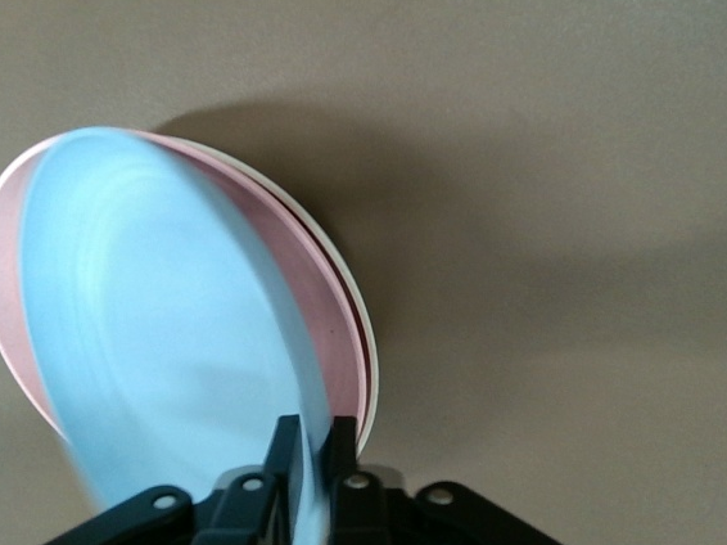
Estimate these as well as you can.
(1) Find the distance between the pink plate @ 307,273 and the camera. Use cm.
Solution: 18 cm
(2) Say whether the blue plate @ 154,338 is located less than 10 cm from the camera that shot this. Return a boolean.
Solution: False
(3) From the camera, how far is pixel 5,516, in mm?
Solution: 350 mm
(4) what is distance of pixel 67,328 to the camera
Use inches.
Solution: 8 in
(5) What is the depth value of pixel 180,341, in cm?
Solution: 20 cm
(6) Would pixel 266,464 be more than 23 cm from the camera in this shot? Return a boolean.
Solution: False
